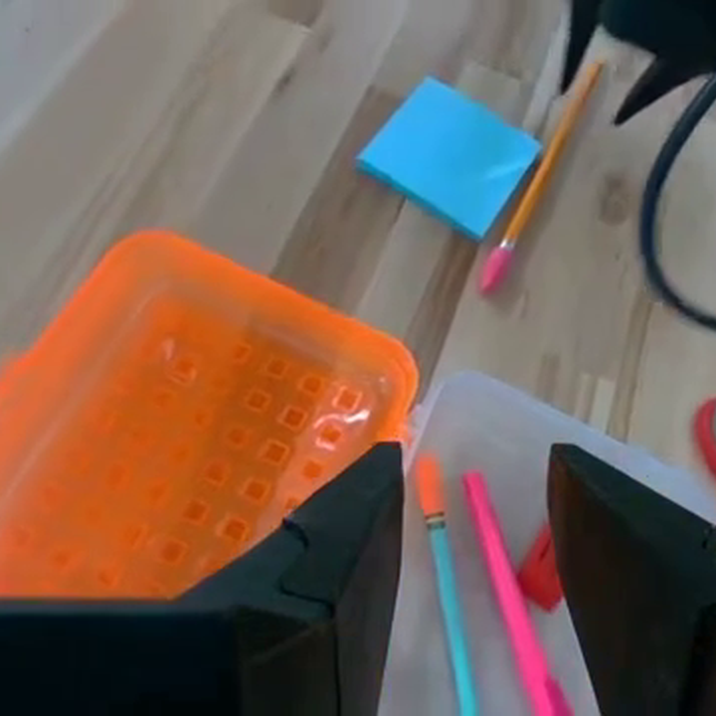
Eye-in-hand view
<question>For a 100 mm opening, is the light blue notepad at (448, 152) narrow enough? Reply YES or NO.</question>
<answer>YES</answer>
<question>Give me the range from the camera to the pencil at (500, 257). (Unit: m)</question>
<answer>0.329 m</answer>
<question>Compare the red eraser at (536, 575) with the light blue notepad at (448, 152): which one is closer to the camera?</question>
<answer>The red eraser</answer>
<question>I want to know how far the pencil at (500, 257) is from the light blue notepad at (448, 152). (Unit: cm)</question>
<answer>6.9 cm</answer>
